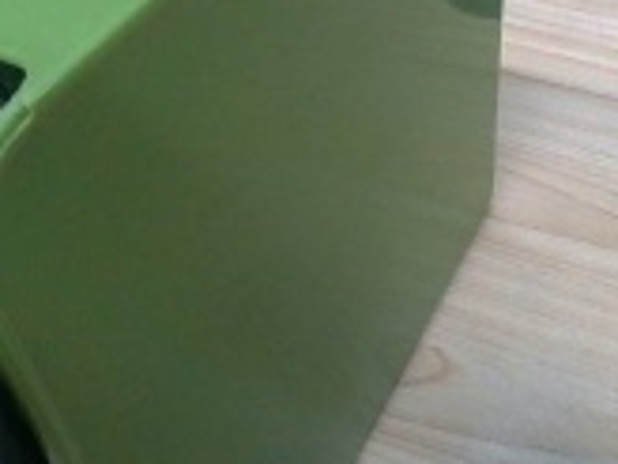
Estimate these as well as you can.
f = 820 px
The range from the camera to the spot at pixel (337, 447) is 7 inches.
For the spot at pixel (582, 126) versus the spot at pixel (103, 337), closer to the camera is the spot at pixel (103, 337).
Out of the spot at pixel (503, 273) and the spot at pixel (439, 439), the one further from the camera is the spot at pixel (503, 273).
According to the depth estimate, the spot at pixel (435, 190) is 7 inches from the camera.
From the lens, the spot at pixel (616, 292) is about 8 inches away.
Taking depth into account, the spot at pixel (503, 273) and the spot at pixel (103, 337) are 6 inches apart.
